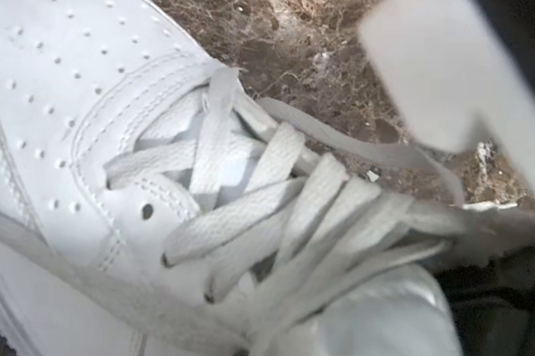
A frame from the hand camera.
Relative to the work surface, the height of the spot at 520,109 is 14.8 cm.
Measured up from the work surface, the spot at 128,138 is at 6.0 cm.
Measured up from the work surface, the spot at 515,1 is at 15.5 cm.
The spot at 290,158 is 8.1 cm above the work surface.
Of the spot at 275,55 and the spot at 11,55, the spot at 275,55 is lower.
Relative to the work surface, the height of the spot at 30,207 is 4.7 cm.
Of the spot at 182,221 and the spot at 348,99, the spot at 348,99 is lower.
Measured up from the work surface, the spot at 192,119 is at 6.3 cm.
